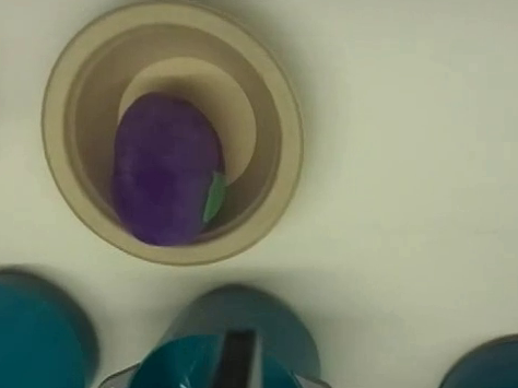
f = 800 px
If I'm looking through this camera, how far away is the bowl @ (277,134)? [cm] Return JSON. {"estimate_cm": 47.2}
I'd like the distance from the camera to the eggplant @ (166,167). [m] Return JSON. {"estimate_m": 0.445}
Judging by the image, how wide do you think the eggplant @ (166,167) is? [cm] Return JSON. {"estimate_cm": 6.2}
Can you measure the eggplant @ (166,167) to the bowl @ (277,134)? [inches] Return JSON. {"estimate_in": 2.7}
